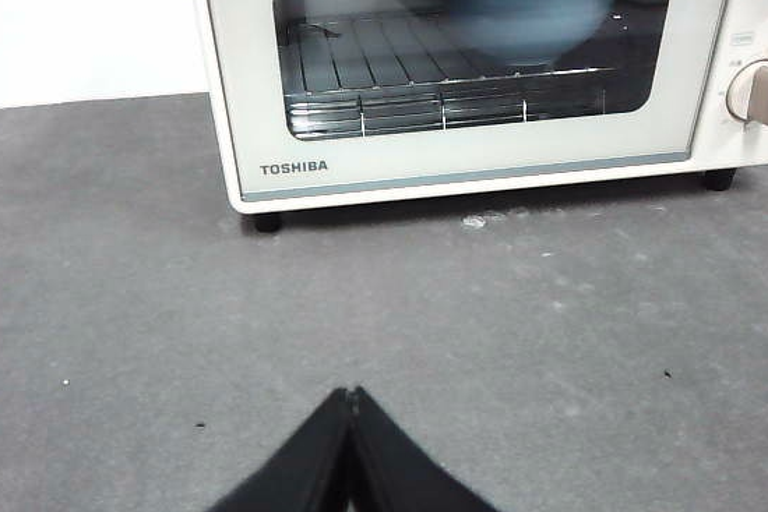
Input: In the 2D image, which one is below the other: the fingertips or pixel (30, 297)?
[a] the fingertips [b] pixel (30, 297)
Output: a
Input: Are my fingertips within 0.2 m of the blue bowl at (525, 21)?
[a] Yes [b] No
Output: b
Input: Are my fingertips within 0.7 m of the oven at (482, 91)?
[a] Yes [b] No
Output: a
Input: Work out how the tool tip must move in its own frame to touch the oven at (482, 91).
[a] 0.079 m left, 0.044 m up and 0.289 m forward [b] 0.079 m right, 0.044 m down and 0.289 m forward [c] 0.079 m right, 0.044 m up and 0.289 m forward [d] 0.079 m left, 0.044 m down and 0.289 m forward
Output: c
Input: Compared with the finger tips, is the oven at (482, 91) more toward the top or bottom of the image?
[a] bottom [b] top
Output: b
